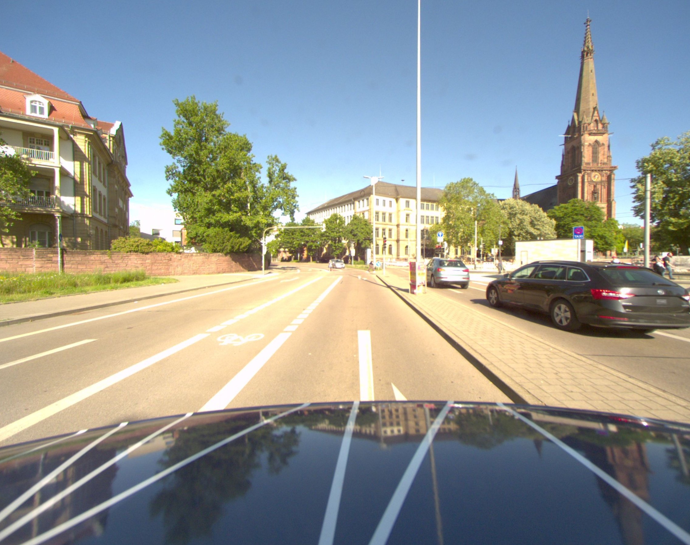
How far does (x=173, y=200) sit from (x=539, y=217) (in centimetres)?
7009

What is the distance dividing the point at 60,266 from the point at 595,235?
103 metres

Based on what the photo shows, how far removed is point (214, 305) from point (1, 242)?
3273 centimetres

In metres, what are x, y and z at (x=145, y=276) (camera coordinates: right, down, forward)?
(-13.23, 0.22, 19.26)

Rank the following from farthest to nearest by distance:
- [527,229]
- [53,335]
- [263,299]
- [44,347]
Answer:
[527,229]
[263,299]
[53,335]
[44,347]

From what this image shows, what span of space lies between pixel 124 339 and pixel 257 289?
10.0 meters

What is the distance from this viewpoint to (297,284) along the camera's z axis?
19.6 m

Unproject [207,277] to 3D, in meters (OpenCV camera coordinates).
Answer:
(-12.51, 0.37, 26.33)

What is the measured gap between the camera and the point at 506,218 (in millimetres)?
60329

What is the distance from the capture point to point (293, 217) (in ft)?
118

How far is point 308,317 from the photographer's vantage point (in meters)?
8.26

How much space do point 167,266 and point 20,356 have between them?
2299 centimetres

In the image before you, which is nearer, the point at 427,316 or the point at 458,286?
the point at 427,316

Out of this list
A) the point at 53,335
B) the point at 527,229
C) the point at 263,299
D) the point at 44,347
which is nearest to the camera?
the point at 44,347

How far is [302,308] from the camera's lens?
10.0m

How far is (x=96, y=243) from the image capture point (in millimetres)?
34775

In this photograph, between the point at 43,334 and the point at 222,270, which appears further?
the point at 222,270

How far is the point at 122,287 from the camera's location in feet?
51.6

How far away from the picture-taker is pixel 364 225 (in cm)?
6744

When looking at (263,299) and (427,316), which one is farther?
(263,299)

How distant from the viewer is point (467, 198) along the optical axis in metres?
61.6

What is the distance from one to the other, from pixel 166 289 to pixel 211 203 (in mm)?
18211

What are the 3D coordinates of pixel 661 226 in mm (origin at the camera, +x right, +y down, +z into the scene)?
(47542, -6856, 39135)
